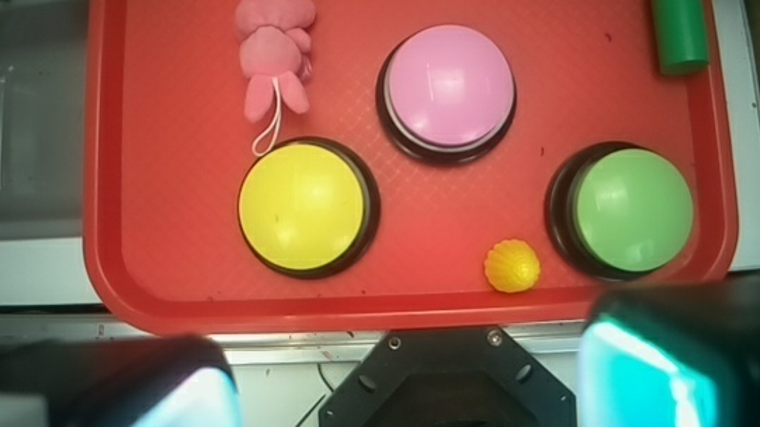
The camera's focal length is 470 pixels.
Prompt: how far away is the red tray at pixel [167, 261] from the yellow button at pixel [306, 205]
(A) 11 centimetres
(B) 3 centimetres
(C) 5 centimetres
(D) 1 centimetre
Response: (A) 11 centimetres

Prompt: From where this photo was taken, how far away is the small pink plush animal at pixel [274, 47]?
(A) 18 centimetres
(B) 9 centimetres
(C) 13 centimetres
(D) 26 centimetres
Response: (D) 26 centimetres

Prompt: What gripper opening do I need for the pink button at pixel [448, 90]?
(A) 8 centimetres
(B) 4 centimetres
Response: (A) 8 centimetres

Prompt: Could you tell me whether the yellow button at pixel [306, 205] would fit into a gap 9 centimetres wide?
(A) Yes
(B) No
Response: (A) Yes

